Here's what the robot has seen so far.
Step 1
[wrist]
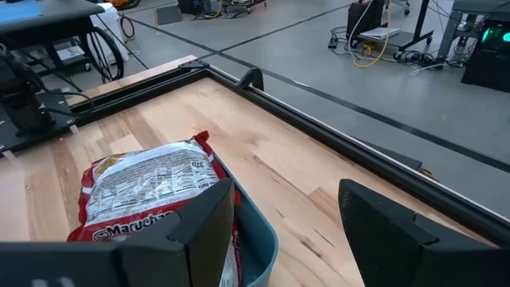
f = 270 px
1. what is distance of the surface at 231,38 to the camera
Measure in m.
3.83 metres
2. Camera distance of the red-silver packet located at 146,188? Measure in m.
0.24 metres
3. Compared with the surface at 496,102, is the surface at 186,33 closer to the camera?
no
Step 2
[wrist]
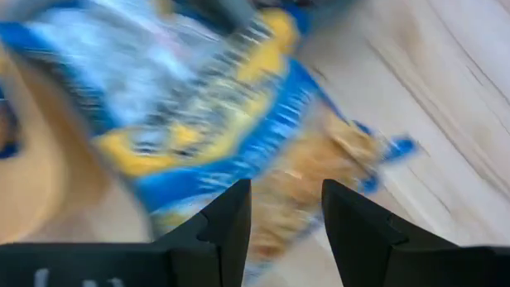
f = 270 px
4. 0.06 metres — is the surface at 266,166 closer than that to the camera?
no
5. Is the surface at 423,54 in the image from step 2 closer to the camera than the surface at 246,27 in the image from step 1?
yes
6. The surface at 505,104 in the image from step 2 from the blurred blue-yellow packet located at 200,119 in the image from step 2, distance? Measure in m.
0.28 metres
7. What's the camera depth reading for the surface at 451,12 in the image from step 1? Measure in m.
2.45 metres
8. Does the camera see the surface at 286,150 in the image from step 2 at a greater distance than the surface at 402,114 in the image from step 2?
no
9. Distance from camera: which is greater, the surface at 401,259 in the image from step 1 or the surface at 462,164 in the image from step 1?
the surface at 462,164 in the image from step 1
